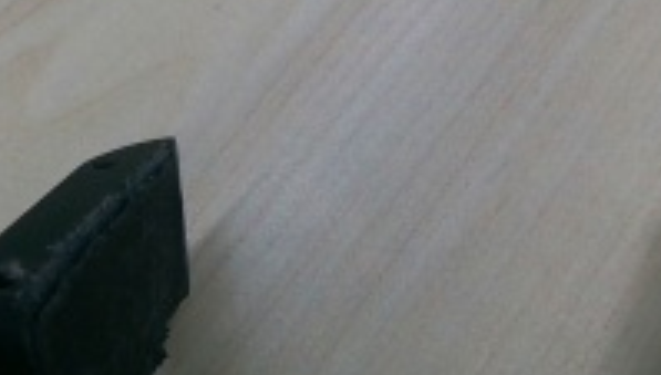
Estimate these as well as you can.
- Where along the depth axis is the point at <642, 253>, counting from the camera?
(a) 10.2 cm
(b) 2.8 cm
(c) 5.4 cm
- a
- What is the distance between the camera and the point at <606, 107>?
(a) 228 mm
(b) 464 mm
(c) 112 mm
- c
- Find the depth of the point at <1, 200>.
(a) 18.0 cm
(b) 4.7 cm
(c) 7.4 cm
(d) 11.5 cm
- d
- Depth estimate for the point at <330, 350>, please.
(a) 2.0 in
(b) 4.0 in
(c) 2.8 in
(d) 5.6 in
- b
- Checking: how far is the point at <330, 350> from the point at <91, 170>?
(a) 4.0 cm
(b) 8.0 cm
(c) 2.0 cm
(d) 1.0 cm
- a
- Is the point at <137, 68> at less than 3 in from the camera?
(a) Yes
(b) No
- b
